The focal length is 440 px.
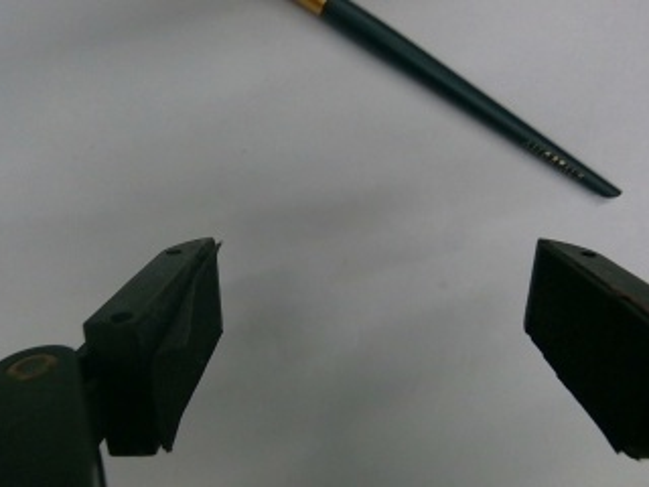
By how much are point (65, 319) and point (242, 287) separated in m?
0.049

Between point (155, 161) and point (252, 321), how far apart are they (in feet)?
0.176

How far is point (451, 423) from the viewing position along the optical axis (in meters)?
0.145

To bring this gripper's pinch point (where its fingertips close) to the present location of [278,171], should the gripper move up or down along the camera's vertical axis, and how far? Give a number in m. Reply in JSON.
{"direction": "up", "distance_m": 0.029}

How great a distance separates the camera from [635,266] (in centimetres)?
14.9

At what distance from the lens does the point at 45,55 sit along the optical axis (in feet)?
0.384

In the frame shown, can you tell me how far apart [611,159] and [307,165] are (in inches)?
3.98

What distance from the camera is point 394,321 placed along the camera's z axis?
0.454 ft

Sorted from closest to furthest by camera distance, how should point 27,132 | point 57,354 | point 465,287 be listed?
point 57,354 < point 27,132 < point 465,287

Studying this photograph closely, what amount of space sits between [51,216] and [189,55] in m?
0.058

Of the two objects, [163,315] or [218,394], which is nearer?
[163,315]

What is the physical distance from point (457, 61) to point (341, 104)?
0.125 ft

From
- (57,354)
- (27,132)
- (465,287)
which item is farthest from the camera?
(465,287)

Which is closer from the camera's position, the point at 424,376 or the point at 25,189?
the point at 25,189

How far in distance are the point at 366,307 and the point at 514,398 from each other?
62 millimetres

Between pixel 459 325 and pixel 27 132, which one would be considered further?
pixel 459 325

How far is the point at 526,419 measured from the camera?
0.489 ft

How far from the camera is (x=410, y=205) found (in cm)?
13.5

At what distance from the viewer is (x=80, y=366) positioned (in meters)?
0.063

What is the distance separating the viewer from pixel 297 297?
13.3 centimetres

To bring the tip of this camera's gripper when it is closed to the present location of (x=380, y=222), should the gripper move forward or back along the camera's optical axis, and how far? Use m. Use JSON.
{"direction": "forward", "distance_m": 0.021}

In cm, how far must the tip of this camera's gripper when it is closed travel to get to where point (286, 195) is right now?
3.5

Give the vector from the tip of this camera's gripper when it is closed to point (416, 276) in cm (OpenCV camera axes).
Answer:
(1.7, 0.3, 2.5)

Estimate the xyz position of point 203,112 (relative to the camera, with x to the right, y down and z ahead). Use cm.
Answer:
(-3.4, -3.7, 12.4)

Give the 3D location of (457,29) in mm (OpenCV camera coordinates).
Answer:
(40, -64, 131)

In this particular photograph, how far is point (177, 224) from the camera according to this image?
126 mm

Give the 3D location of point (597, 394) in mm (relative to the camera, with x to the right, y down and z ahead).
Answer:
(49, 27, 77)
